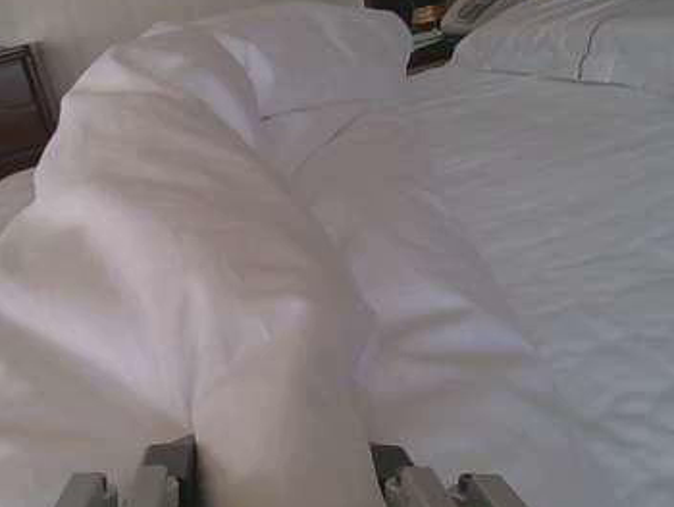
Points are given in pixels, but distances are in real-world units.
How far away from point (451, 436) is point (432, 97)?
133.2 centimetres

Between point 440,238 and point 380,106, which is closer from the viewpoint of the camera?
point 440,238

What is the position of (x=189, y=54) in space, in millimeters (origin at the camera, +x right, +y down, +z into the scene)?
(-104, -139, 527)

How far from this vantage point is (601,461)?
463mm

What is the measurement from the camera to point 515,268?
750 millimetres

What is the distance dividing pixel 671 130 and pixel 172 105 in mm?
834

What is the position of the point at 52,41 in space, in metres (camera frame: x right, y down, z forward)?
(-1.302, -0.976, 3.364)

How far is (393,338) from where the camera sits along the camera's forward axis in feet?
1.391

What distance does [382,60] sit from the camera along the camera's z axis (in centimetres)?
107.5

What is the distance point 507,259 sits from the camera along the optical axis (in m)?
0.773

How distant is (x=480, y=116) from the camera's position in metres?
1.379

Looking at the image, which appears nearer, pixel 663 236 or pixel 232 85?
pixel 232 85

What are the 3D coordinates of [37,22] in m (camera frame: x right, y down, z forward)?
(-1.358, -1.054, 3.321)

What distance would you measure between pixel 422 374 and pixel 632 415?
0.181 metres

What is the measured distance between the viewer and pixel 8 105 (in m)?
2.936

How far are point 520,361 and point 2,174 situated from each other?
9.748 feet

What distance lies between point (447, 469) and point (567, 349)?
0.960 ft

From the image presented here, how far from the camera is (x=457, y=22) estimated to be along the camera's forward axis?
222.4 centimetres

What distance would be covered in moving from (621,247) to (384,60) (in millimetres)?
471

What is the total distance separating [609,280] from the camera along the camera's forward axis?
0.690m

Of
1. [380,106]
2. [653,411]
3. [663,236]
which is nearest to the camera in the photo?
[653,411]

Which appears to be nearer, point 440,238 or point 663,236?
point 440,238

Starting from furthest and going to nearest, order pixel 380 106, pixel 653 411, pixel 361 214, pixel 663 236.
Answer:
1. pixel 380 106
2. pixel 663 236
3. pixel 361 214
4. pixel 653 411
